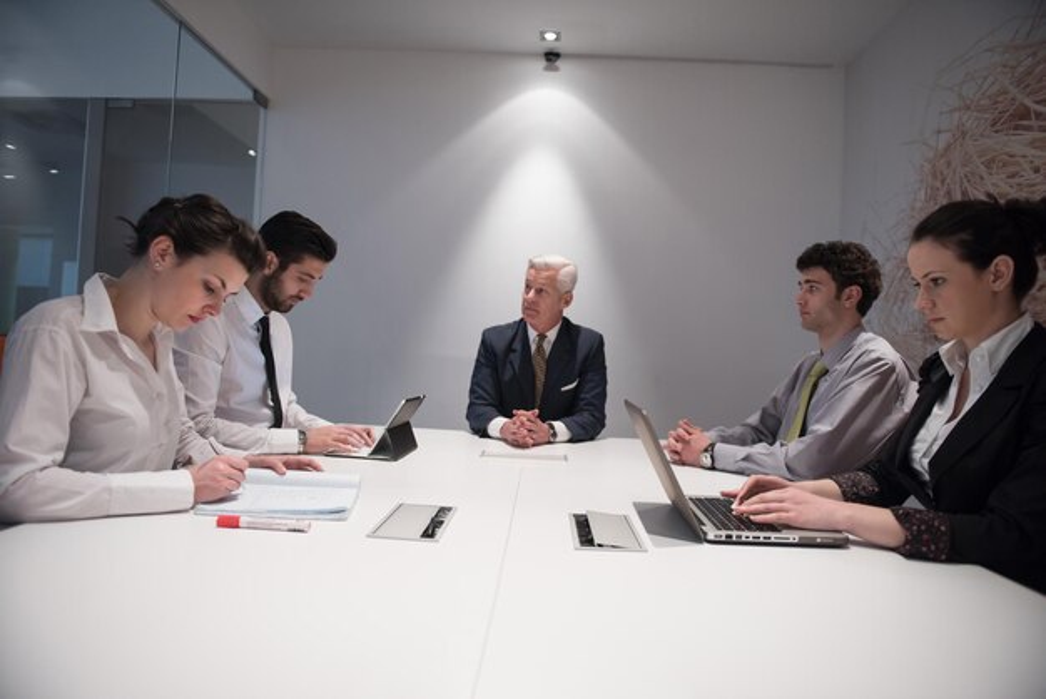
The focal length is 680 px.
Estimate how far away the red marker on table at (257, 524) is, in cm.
138.5
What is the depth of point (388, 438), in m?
2.389
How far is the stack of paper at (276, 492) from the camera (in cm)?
161.4
